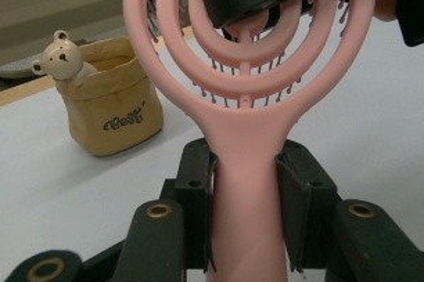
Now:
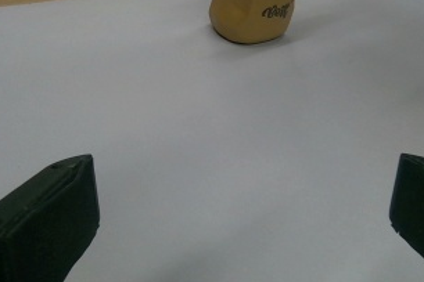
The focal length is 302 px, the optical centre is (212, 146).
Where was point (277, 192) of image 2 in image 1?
out of view
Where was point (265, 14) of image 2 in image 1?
[108, 127]
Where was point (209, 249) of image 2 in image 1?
out of view
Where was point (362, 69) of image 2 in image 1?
hidden
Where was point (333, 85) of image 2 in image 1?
hidden
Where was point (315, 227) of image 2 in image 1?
out of view
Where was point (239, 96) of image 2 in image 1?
[52, 244]
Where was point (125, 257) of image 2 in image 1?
out of view
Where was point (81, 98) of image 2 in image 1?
out of view
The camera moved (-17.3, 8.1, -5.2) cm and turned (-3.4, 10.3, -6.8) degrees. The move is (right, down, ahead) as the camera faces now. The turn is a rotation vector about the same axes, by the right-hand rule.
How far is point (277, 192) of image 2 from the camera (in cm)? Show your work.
In image 1: out of view, so can't triangulate
Estimated depth ≈ 17.4 cm
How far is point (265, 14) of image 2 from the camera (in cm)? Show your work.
In image 1: (108, 127)
Lens distortion: small
With the camera's turn undone = (108, 127) rotated by (3.4, -10.3, 6.8) degrees = (46, 90)
Disparity in x = 46 − 265 = -219 px
Pixels from centre = 46 − 212 = -166 px
Depth = (focal length × move right − pixels from centre × move ahead) / disparity = (302 × (-17.3) − (-166) × (-5.2)) / (-219) = (-5224.6 − 863.2) / (-219) = -6087.8 / (-219) = 27.8 cm
